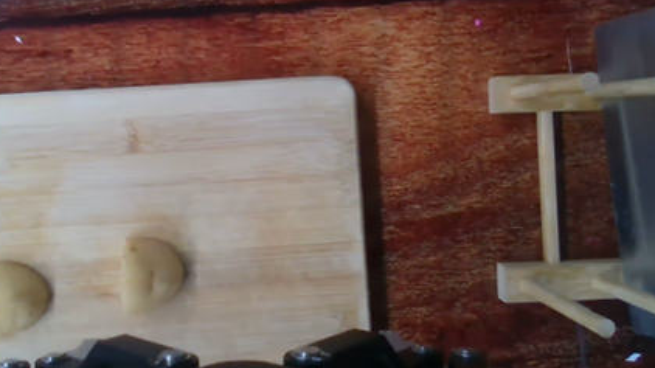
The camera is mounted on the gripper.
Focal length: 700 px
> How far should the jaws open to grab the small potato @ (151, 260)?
3.5 cm
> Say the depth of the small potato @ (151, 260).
38.7 cm
